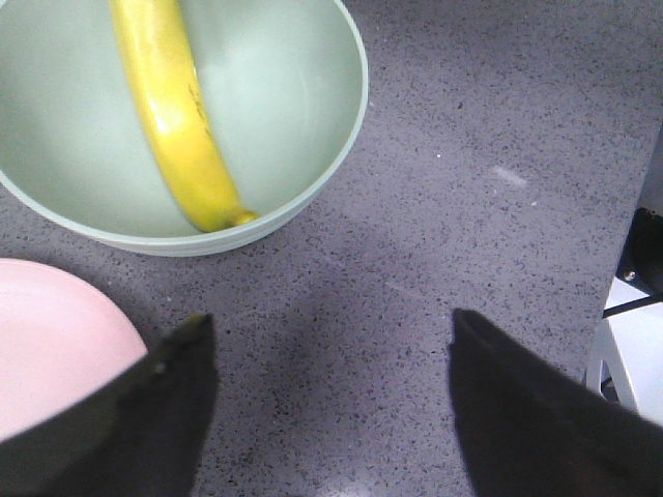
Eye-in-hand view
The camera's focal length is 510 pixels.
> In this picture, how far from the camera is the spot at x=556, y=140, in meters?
0.39 meters.
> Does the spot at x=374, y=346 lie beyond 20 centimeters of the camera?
Yep.
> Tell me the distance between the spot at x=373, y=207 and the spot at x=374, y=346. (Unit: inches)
4 inches.
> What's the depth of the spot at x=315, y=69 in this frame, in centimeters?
32 centimeters.
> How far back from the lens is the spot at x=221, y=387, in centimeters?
29 centimeters.
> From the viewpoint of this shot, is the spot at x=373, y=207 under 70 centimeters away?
Yep.
